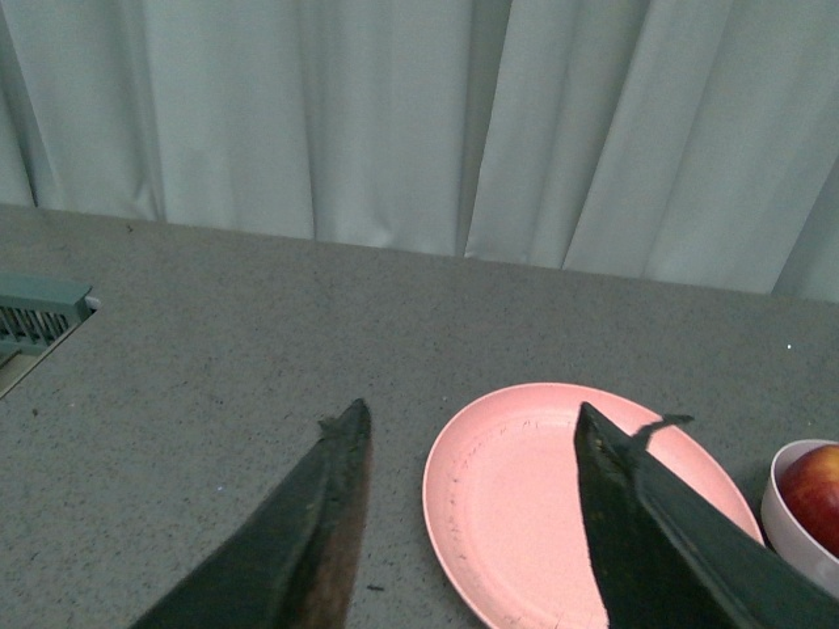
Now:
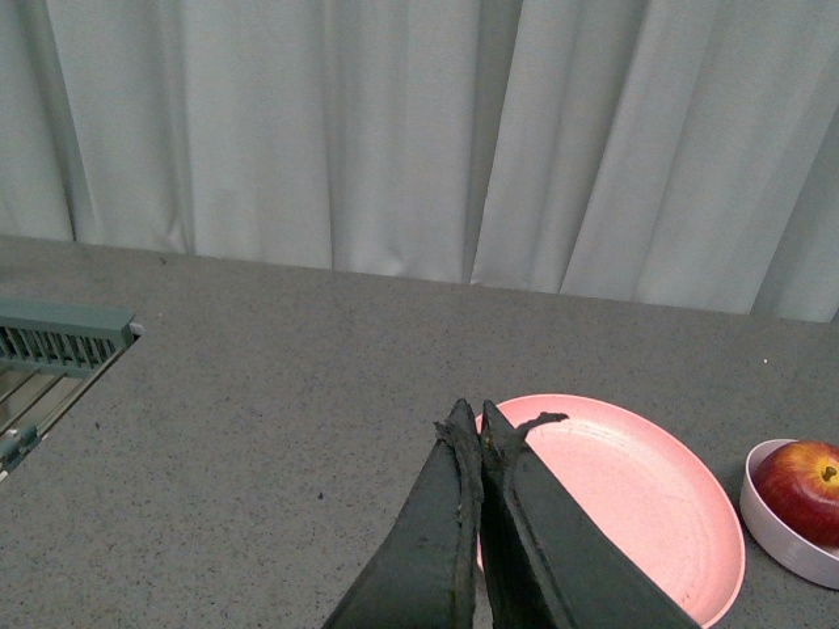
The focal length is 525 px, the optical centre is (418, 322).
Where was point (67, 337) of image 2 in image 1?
[20, 311]
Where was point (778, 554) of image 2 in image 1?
[806, 575]
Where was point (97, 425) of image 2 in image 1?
[35, 412]
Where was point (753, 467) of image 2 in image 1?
[779, 472]
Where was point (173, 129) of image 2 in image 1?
[135, 80]
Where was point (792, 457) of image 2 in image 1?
[827, 465]
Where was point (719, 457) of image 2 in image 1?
[736, 457]
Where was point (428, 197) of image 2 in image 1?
[417, 159]
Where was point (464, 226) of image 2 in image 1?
[458, 192]
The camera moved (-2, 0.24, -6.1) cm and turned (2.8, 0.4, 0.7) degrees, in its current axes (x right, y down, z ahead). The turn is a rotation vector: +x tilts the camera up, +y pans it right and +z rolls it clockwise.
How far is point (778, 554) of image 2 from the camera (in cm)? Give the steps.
Same point in image 1: (806, 575)
Lens distortion: small
Without the rotation = (806, 575) rotated by (-2.8, -0.4, -0.7) degrees = (813, 601)
Disparity in y = 601 - 554 = 47 px
Pixels from centre = 601 - 322 = 279 px
Depth = (focal length * move down - pixels from centre * move ahead) / disparity = (525 * 0.24 - 279 * (-6.1)) / 47 = (126 - (-1701.9)) / 47 = 1827.9 / 47 = 38.9 cm
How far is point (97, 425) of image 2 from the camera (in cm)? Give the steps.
Same point in image 1: (35, 412)
Lens distortion: small
Without the rotation = (35, 412) rotated by (-2.8, -0.4, -0.7) degrees = (27, 444)
Disparity in x = 27 - 97 = -70 px
Pixels from centre = 27 - 418 = -391 px
Depth = (focal length * move right - pixels from centre * move ahead) / disparity = (525 * (-2) - (-391) * (-6.1)) / (-70) = (-1050 - 2385.1) / (-70) = -3435.1 / (-70) = 49.1 cm
